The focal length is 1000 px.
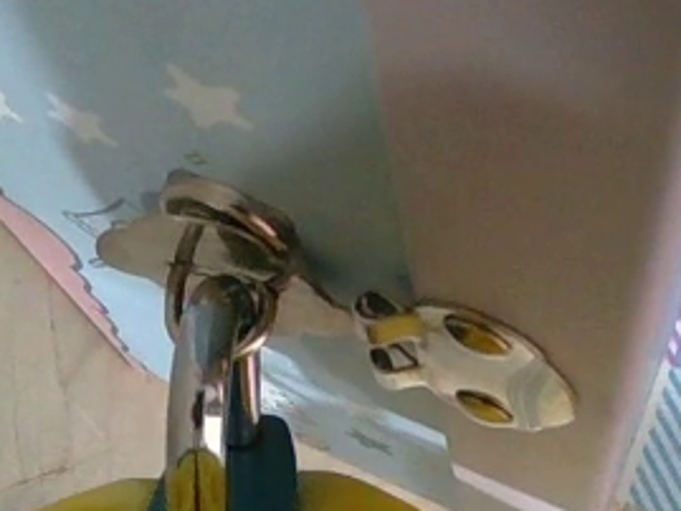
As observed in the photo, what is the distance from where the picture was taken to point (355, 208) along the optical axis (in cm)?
7.2

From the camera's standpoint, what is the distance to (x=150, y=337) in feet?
0.47

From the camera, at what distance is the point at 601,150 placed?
0.06 meters

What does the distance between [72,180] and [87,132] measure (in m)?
0.01

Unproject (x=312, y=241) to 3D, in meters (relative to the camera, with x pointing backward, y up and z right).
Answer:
(-0.080, 0.001, -0.002)

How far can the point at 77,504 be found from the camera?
0.08m

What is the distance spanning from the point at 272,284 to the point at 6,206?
4.7 centimetres

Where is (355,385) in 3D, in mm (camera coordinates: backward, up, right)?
(-104, -13, 1)

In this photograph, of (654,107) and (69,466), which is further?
(69,466)

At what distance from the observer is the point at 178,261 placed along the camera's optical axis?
87 mm

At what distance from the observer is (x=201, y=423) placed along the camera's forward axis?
0.07 m

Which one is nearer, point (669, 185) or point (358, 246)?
point (669, 185)

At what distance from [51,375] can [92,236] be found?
43 mm

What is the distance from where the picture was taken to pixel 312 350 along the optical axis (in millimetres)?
102

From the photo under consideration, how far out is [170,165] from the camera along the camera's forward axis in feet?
0.27

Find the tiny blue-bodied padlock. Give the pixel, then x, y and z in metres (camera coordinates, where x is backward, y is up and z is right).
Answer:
(221,499), at (-0.074, -0.018, -0.009)

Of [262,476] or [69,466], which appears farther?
[69,466]
